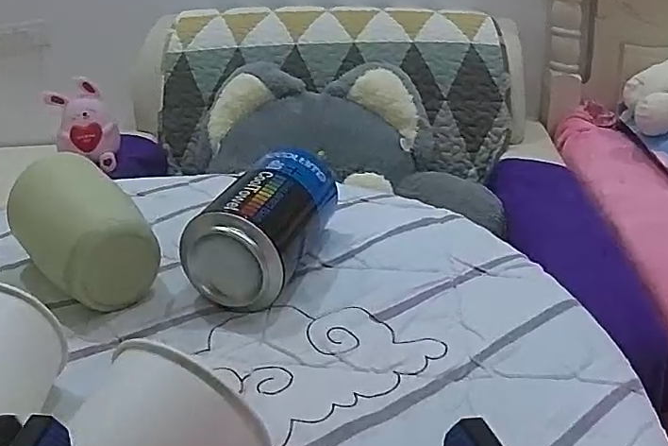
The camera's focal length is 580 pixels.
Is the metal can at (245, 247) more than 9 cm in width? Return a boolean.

false

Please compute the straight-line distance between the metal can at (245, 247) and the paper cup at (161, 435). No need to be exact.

about 15 cm

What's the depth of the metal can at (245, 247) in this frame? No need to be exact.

about 31 cm

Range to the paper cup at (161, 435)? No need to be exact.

about 18 cm

